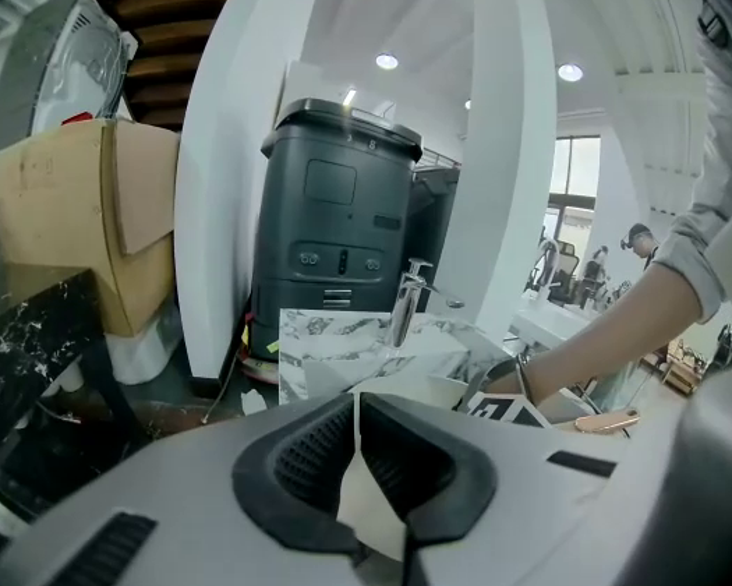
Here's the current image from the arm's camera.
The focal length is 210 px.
the chrome tap at column 410, row 299 depth from viewpoint ... 15.5 inches.
the dark grey bin at column 336, row 216 z-depth ... 26.7 inches.
the spot at column 523, row 387 distance to camera ... 7.3 inches.
depth to the spot at column 361, row 155 ... 25.0 inches.
